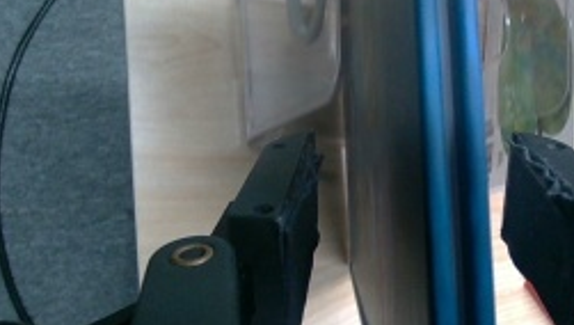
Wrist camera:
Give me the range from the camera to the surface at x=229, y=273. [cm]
Looks like 7.0 centimeters.
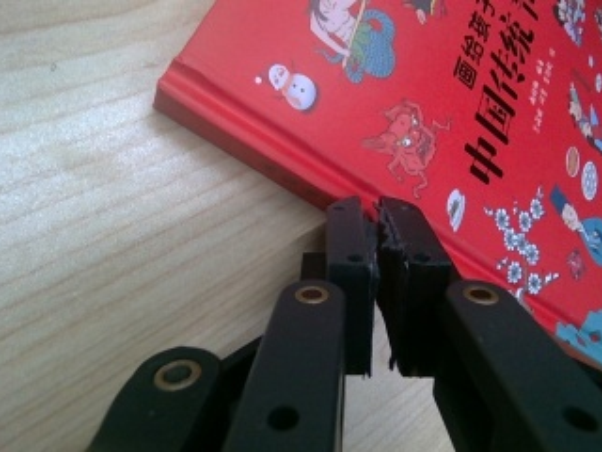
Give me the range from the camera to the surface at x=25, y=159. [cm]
Looks like 8.5 centimeters.
